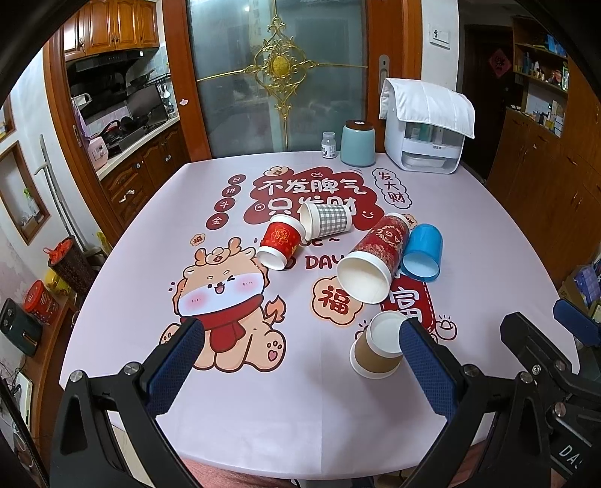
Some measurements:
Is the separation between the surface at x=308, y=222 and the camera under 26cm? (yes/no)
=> No.
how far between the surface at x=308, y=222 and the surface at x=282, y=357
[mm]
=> About 245mm.
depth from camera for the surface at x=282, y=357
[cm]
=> About 30cm.
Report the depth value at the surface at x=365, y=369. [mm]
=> About 260mm.
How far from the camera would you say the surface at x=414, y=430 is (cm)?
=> About 21cm.
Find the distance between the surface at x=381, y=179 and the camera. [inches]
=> About 24in.
